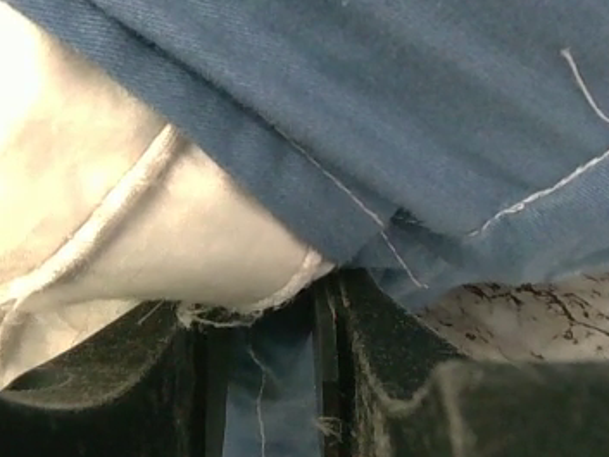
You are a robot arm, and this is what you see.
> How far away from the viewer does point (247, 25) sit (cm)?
8 cm.
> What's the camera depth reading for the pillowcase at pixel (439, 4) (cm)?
9 cm.
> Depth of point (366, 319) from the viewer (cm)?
10 cm.
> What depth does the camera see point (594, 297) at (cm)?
20 cm.
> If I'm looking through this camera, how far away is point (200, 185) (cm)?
9 cm.
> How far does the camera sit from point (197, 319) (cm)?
10 cm.
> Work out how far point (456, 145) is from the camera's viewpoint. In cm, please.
10 cm.
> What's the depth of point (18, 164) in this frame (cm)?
9 cm.
